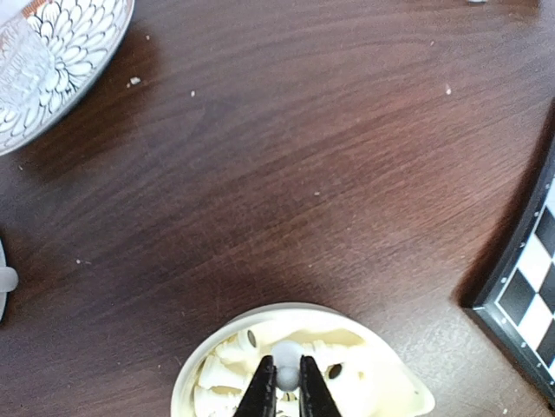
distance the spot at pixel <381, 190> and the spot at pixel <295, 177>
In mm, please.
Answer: 56 millimeters
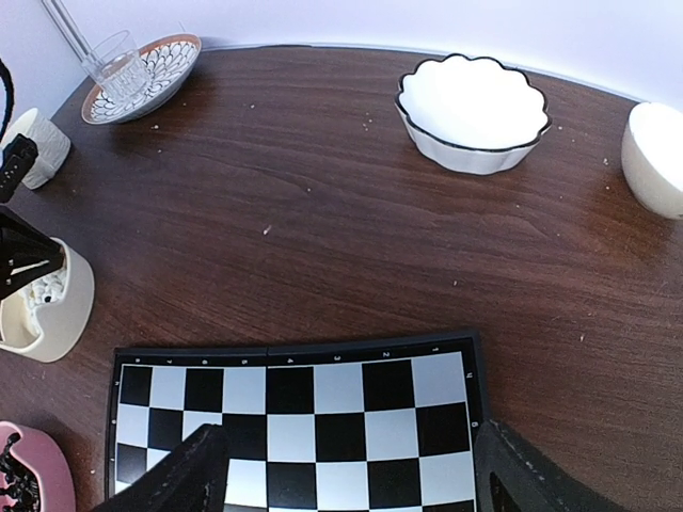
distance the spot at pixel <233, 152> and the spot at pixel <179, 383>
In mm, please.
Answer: 236 millimeters
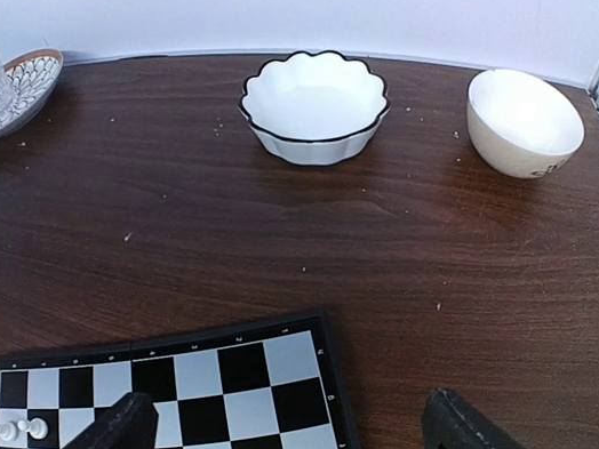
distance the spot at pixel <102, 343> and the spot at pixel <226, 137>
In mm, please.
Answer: 231 millimeters
